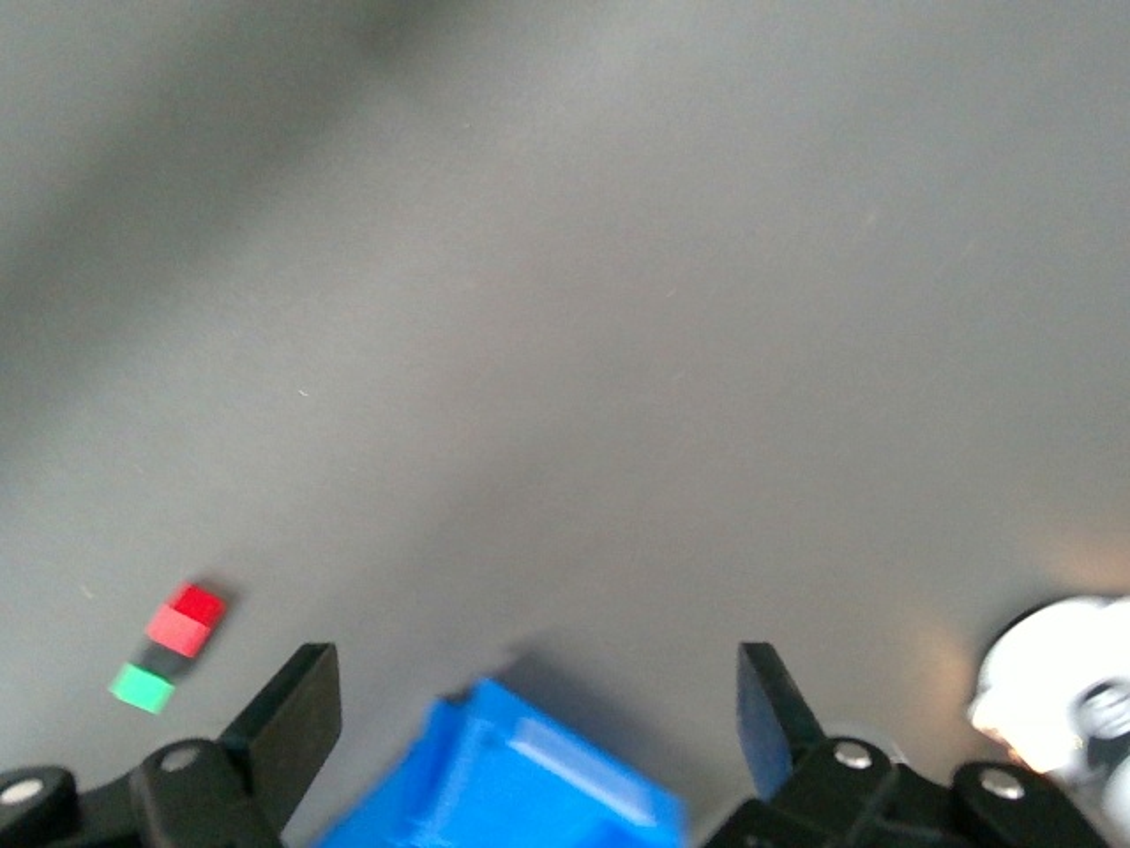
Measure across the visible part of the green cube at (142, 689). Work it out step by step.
Actual size ≈ 4.7 cm
Opposite edges: (117, 676), (167, 702)
Size in the image = √((167 - 117)² + (702 - 676)²) = 56 px
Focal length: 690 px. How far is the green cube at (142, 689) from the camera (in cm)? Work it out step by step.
Distance from the camera = focal length · actual size / size in the image = 690 · 4.7 / 56 = 57.9 cm
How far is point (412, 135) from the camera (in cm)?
46.8
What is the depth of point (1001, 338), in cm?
56.2
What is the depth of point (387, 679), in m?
0.616
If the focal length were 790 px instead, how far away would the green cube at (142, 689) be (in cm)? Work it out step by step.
Distance from the camera = focal length · actual size / size in the image = 790 · 4.7 / 56 = 66.3 cm
